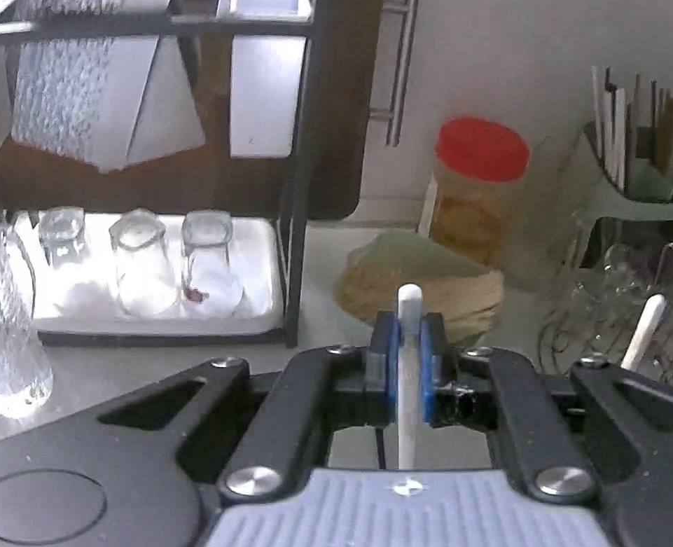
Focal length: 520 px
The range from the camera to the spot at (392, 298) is 47.3cm.
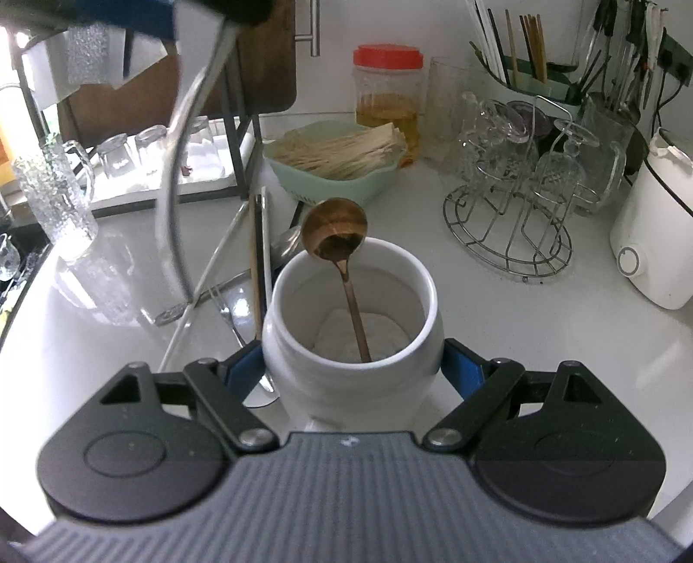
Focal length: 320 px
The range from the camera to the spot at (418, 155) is 44.7cm.
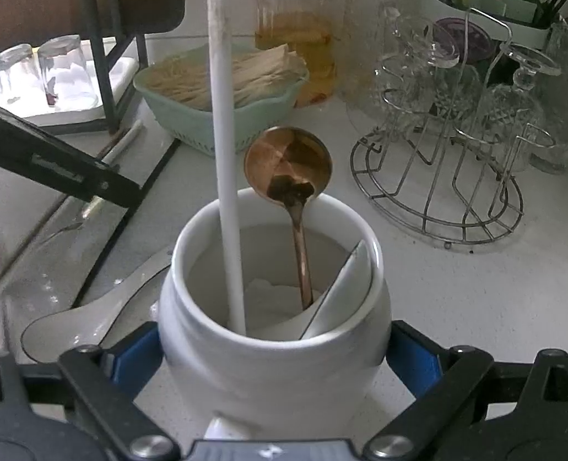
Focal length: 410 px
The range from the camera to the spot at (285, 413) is 10.5cm.
